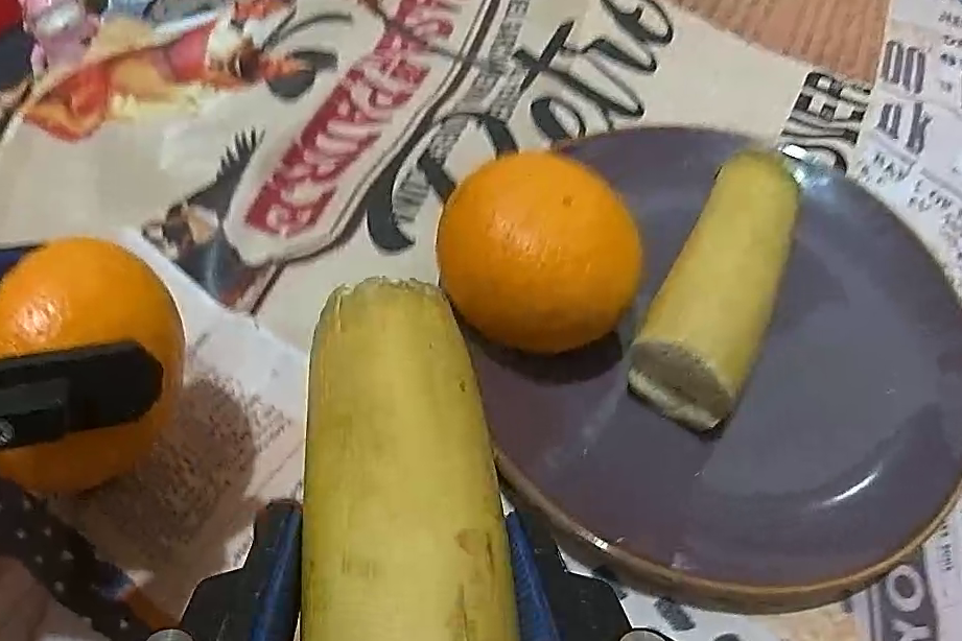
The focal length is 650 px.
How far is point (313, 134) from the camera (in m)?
0.30
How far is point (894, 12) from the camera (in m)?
0.30
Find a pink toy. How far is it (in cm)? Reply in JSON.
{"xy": [60, 22], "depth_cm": 72.4}
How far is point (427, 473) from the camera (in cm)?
10.9
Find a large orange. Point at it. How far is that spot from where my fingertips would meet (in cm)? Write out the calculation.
Where the fingertips would meet: at (402, 546), depth ~ 12.9 cm
Large orange: at (535, 248), depth ~ 17.4 cm
Forward = object depth - fingertip depth = 17.4 - 12.9 = 4.5 cm
Right of the fingertips ~ 3.7 cm
Down from the fingertips ~ -6.9 cm
Total distance = sqrt(forward**2 + right**2 + down**2) = sqrt(4.5**2 + 3.7**2 + (-6.9)**2) = 9.0 cm
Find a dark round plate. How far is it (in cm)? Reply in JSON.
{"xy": [843, 456], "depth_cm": 16.4}
